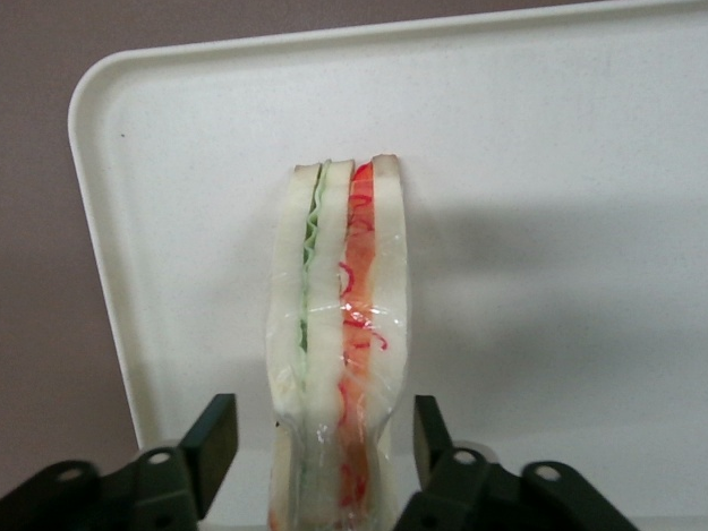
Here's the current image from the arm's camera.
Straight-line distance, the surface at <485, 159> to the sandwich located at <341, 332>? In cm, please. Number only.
10.4
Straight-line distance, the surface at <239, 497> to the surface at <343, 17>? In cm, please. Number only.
24.5
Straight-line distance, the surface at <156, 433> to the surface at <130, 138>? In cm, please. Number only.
15.1
